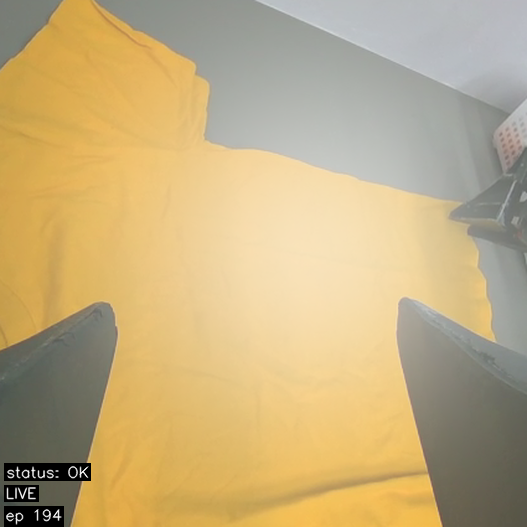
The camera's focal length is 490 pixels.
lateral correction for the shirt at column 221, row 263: Left.
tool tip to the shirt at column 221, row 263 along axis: 19 centimeters.
